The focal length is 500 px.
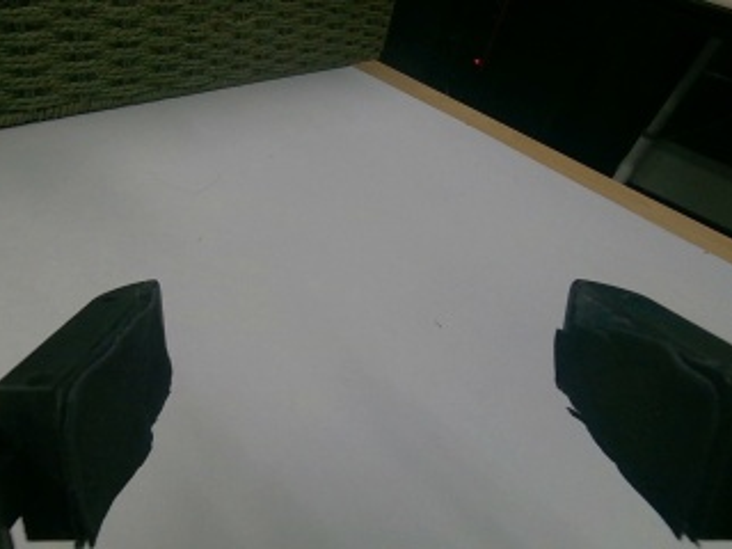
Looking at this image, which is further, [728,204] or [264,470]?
[728,204]

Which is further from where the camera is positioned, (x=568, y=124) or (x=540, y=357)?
(x=568, y=124)

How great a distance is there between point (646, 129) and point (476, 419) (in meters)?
1.523

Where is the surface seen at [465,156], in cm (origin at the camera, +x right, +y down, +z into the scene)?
(7.5, -9.0, 38.9)

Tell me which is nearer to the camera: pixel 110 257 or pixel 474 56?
pixel 110 257

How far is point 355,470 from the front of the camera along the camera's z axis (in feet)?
0.559

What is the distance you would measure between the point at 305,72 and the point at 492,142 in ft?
0.569

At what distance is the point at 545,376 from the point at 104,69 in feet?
0.994

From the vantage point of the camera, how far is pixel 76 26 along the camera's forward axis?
0.875 ft

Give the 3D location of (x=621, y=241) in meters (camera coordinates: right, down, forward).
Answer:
(0.167, -0.022, 0.346)

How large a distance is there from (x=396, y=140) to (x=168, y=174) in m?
0.179

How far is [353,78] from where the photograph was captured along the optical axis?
46.0cm

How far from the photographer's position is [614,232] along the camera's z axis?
0.355m

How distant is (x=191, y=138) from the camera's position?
30.8 centimetres

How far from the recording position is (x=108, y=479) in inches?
2.63

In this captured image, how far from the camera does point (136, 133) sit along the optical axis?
0.294 m

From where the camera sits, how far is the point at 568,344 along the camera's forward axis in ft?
0.310
